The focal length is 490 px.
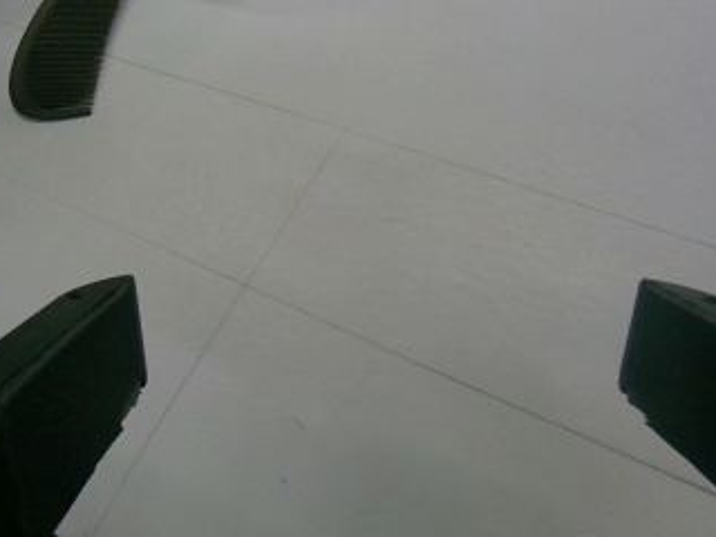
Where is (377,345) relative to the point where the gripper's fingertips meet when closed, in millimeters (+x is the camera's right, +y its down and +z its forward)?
(4, 23, 74)

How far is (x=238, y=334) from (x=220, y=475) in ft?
0.170

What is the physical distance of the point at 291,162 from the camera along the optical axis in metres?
0.230

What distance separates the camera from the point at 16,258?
0.212 m

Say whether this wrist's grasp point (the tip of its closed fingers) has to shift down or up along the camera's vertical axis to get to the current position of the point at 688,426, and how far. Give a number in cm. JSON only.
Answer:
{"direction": "down", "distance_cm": 1.9}

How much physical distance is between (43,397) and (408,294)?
0.490ft

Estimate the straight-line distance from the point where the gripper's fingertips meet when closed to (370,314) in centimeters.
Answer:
8.1

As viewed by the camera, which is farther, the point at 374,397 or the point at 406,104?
the point at 406,104

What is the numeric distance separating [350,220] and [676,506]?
0.153 metres

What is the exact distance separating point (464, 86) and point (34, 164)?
22.1 centimetres

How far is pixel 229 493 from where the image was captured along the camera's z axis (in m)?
0.165

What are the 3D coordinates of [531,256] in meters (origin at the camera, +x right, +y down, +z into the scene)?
(0.070, -0.005, 0.202)

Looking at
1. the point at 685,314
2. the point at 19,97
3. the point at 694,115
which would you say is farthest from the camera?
the point at 19,97

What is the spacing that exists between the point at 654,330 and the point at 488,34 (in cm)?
22.6

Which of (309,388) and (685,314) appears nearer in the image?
(685,314)

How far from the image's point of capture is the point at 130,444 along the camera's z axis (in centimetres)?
17.3

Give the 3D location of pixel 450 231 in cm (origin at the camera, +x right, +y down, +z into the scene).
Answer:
(3.9, -1.6, 20.9)

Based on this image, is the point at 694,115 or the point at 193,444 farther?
the point at 694,115

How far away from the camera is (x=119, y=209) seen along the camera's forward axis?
222mm

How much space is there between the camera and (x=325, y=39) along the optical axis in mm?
268

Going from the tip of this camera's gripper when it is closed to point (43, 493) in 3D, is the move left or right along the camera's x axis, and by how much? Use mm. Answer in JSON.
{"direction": "left", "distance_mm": 43}

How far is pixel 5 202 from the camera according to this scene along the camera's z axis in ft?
0.746

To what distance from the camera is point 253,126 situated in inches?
9.52

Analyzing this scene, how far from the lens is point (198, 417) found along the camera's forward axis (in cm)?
17.7

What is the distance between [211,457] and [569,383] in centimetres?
13.1

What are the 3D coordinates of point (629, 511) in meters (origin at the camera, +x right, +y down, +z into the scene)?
(0.086, 0.077, 0.158)

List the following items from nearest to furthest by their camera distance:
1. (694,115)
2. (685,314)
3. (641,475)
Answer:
(685,314) < (641,475) < (694,115)
